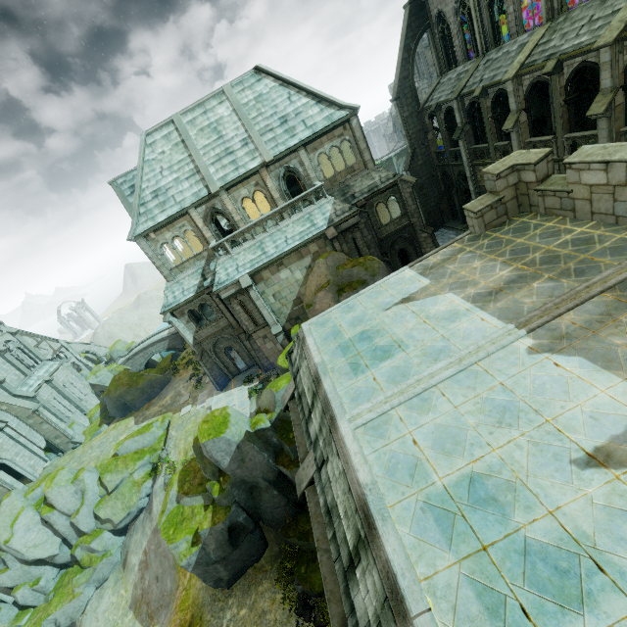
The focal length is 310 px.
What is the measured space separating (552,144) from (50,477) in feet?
144

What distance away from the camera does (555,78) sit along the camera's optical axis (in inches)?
699

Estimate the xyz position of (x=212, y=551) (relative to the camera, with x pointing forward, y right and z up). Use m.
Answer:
(15.91, -5.14, -12.05)

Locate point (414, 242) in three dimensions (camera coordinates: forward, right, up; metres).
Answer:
(26.64, 8.62, 6.04)

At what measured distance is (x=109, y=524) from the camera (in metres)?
25.1

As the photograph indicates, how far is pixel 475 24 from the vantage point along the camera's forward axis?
23.7 m

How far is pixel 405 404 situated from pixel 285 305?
59.4 feet

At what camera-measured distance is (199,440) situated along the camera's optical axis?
612 inches

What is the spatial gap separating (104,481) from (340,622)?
26.9 m

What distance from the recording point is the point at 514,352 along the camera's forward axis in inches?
252

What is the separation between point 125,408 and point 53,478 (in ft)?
30.8

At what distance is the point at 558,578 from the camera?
3.65 metres

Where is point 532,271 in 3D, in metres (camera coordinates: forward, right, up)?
(8.08, 5.64, 1.07)

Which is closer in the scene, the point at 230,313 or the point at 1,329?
the point at 230,313

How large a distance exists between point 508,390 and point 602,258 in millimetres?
4448

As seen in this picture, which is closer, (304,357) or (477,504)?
(477,504)

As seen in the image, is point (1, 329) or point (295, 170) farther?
point (1, 329)

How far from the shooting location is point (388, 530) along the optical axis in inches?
190

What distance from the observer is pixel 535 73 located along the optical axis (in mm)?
19078

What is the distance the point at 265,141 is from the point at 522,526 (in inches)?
988

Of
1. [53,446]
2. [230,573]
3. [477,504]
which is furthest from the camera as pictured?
[53,446]

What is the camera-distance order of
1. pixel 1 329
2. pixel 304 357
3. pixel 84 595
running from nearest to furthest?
1. pixel 304 357
2. pixel 84 595
3. pixel 1 329

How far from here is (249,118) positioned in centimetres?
2312
